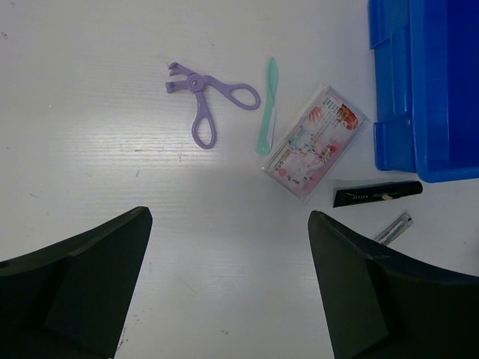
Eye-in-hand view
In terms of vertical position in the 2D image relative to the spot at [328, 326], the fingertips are further up.
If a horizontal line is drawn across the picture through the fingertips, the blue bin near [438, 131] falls above it.
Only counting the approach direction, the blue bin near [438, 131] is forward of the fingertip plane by 17.6 centimeters.
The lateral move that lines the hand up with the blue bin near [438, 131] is 23.1 centimeters right.
